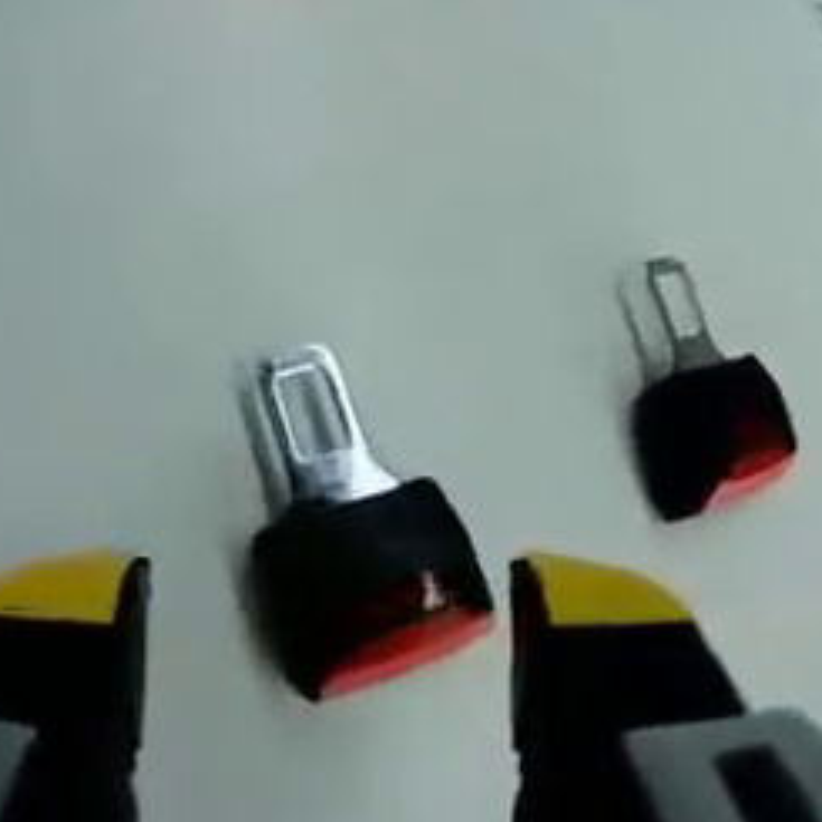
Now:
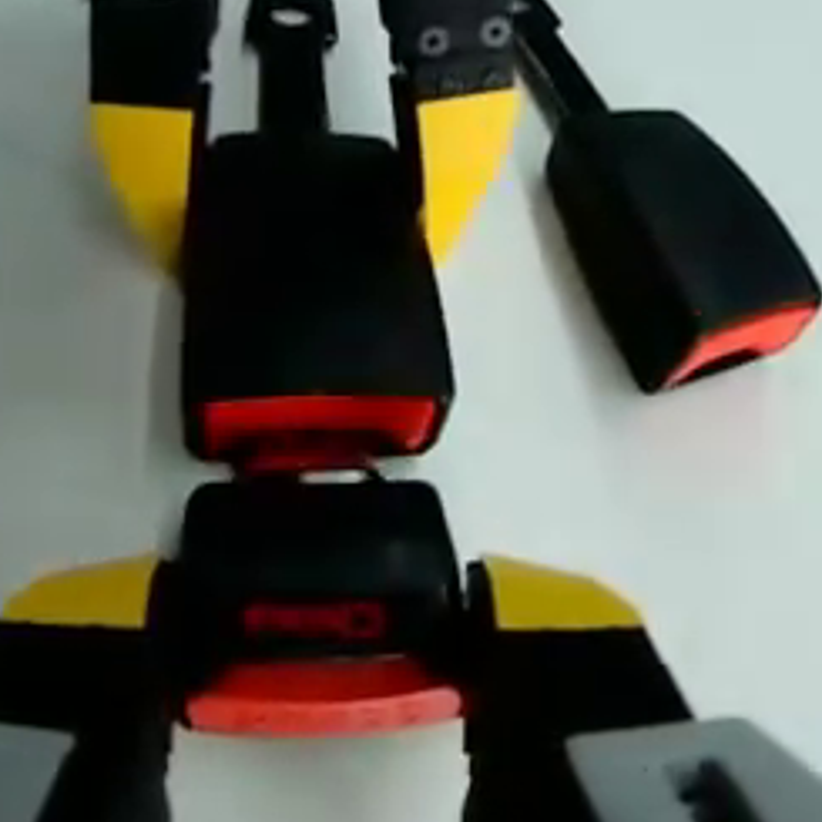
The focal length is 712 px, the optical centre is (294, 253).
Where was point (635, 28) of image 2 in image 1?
out of view
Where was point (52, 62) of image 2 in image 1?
out of view
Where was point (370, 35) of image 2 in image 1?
out of view
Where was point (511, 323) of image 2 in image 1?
out of view
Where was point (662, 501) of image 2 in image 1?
out of view
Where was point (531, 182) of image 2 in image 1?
out of view
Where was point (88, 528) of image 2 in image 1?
out of view
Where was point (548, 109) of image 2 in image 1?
out of view
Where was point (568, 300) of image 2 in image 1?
out of view
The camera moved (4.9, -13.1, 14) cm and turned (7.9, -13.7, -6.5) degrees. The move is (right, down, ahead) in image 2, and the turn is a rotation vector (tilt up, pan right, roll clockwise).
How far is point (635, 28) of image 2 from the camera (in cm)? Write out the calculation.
In image 1: out of view, so can't triangulate
Depth by eye: about 23.1 cm
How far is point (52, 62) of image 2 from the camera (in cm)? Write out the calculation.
In image 1: out of view, so can't triangulate
Depth by eye: about 20.4 cm
